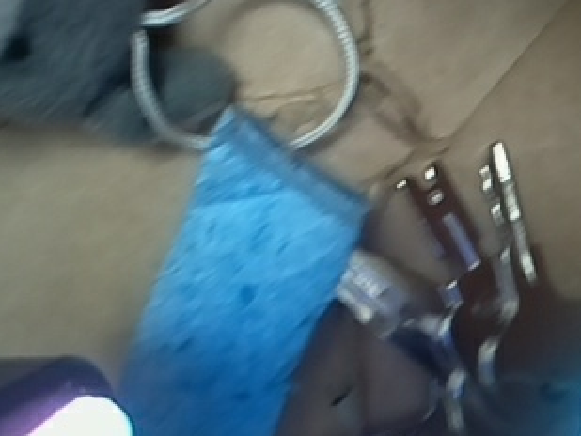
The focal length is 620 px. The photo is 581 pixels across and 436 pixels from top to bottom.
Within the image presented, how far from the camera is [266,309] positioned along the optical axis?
0.316 feet

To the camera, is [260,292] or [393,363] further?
[393,363]

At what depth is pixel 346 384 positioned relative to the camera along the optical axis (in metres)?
0.12

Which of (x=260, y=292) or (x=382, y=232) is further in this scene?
(x=382, y=232)

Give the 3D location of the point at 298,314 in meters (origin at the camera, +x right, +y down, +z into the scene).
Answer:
(0.001, 0.015, 0.096)

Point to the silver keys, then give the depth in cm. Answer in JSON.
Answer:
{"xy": [459, 279], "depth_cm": 11.7}

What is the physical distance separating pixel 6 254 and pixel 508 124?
97mm

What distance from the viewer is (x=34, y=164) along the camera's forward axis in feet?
0.38

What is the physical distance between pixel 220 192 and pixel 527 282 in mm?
62

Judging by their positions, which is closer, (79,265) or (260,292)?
(260,292)

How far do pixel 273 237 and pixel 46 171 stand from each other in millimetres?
49

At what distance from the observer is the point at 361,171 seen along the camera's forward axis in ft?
0.38

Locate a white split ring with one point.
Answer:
[247,59]

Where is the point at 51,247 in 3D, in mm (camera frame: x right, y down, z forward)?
(-44, 5, 118)

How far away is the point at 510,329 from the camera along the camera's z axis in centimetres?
11.7

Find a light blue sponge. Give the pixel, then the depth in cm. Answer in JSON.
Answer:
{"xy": [239, 333], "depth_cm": 9.7}

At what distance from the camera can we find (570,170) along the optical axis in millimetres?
115

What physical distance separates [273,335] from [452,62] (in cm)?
5.9

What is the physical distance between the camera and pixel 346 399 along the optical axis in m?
0.12

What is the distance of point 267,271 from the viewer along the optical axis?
0.10 m
